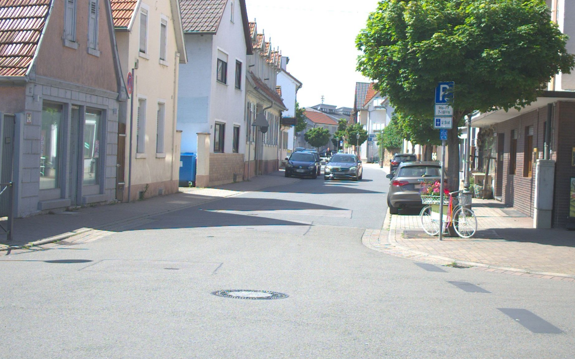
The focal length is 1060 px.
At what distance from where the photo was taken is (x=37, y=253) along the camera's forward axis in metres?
16.1

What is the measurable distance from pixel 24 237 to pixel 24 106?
419 centimetres

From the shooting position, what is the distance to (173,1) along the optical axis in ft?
105

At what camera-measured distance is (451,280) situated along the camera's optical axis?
13.9m

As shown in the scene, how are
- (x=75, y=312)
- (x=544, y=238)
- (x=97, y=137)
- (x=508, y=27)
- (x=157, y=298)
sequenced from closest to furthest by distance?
1. (x=75, y=312)
2. (x=157, y=298)
3. (x=508, y=27)
4. (x=544, y=238)
5. (x=97, y=137)

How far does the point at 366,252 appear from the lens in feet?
58.5

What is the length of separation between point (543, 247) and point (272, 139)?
133 ft

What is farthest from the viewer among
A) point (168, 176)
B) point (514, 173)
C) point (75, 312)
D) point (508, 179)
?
point (508, 179)

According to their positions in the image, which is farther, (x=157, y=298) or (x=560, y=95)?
(x=560, y=95)

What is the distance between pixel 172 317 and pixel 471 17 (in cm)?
1269

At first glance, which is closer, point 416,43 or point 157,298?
point 157,298

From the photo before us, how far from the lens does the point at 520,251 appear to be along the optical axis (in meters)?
18.6

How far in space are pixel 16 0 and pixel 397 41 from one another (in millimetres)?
7970

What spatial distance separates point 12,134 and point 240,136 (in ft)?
84.9

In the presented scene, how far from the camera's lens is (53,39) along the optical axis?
70.8 feet

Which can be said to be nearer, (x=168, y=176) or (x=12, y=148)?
(x=12, y=148)

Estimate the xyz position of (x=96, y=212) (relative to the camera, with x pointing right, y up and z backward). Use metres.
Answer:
(-4.19, -0.73, -23.36)

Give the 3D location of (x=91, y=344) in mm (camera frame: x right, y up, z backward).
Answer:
(-1448, -1213, -7859)

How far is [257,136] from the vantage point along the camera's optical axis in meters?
51.6

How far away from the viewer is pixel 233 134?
145ft

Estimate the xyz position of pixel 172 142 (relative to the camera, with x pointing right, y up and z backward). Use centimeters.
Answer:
(-353, 114, -3284)

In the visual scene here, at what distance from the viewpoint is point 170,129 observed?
108ft

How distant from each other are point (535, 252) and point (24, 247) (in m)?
8.63
